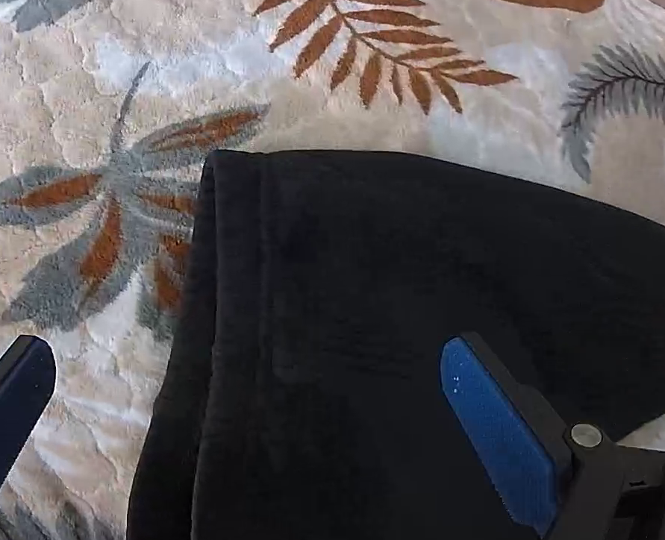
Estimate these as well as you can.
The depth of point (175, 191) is 7.9 inches.
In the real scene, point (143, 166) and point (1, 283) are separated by 3.6 inches, point to point.
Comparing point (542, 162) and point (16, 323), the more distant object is point (542, 162).
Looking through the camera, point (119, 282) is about 7.4 inches away.
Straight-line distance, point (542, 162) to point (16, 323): 11.6 inches.
